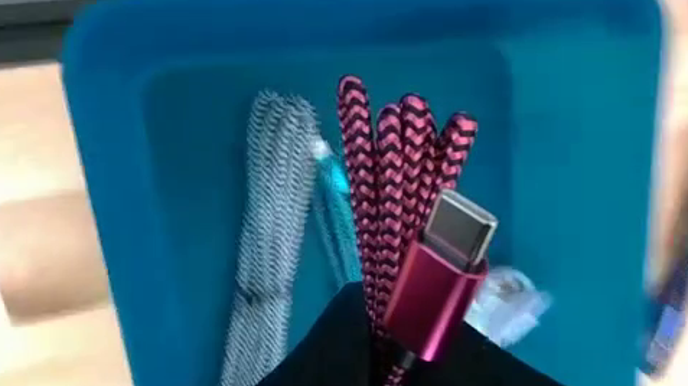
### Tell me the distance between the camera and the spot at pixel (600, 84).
approx. 19cm

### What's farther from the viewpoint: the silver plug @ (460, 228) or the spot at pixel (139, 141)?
the spot at pixel (139, 141)

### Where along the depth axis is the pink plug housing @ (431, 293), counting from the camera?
approx. 7cm

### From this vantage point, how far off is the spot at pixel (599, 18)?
approx. 18cm

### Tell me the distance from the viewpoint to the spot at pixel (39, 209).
approx. 17cm

